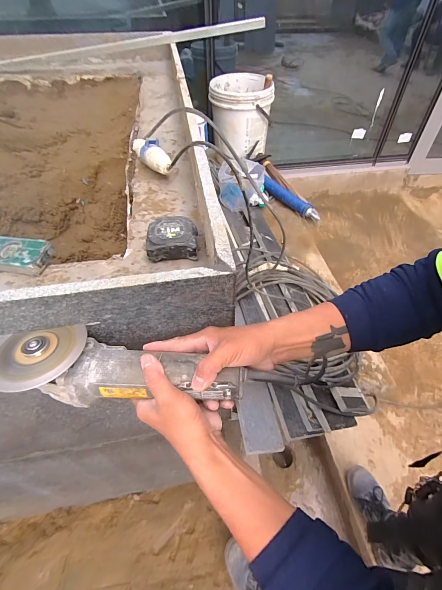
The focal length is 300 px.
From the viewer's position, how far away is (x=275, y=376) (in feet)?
1.156

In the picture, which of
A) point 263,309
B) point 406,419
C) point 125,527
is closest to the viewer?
point 263,309

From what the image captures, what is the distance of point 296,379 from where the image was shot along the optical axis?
13.81 inches

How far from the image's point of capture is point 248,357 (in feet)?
1.103

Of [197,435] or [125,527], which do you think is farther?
[125,527]

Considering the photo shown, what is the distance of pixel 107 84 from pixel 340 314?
148.5 cm

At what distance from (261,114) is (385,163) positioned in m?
1.501

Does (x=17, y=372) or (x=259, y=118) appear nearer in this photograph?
(x=17, y=372)

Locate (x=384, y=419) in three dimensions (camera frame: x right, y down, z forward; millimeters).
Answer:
(719, 544, 1301)

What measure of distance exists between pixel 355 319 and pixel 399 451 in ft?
3.921

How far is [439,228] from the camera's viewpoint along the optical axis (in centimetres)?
224.4

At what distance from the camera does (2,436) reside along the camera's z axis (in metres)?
0.590

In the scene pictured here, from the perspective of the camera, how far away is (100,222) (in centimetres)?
84.1

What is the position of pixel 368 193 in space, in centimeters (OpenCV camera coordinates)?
(125.8, -86.2, 251.9)

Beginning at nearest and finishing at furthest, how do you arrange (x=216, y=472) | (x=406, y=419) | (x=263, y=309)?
(x=216, y=472)
(x=263, y=309)
(x=406, y=419)

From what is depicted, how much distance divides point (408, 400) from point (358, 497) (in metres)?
0.567

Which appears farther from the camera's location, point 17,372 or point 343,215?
point 343,215

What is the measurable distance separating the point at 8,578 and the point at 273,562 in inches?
49.11

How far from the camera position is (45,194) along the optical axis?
32.89 inches

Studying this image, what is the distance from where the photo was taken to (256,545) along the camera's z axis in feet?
0.894

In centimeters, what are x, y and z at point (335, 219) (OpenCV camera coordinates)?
(90.8, -59.3, 233.6)

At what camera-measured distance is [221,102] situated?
4.431ft

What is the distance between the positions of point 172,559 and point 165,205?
1144 mm
